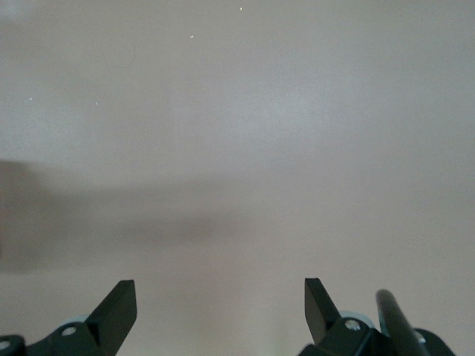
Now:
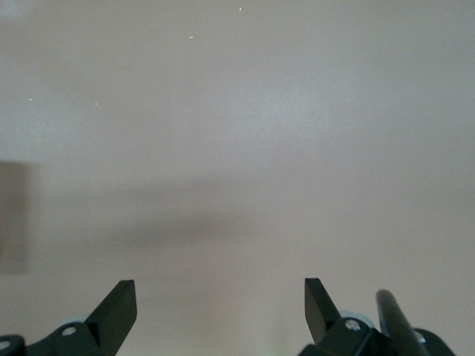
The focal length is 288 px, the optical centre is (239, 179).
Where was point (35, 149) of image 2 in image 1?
[36, 149]
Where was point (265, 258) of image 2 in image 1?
[265, 258]
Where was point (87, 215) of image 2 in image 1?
[88, 215]
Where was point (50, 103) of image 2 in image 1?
[50, 103]
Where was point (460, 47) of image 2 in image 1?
[460, 47]
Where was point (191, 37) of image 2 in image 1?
[191, 37]
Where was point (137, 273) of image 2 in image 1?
[137, 273]
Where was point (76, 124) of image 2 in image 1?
[76, 124]
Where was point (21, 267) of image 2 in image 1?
[22, 267]
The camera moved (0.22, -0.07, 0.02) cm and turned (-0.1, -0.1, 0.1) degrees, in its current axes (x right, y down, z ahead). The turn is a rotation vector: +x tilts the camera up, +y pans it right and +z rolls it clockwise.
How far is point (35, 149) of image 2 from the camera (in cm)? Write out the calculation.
Same point in image 1: (36, 149)
Lens distortion: small
With the camera's turn undone = (36, 149) rotated by (0.1, 0.1, -0.1) degrees = (37, 149)
Parallax in x = 37 - 35 = 2 px, too small to triangulate
Depth: about 61.0 cm
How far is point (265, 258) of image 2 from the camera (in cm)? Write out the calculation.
Same point in image 1: (265, 258)
Lens distortion: small
With the camera's turn undone = (265, 258) rotated by (0.1, 0.1, -0.1) degrees = (266, 257)
Parallax in x = 266 - 265 = 1 px, too small to triangulate
Depth: about 64.5 cm
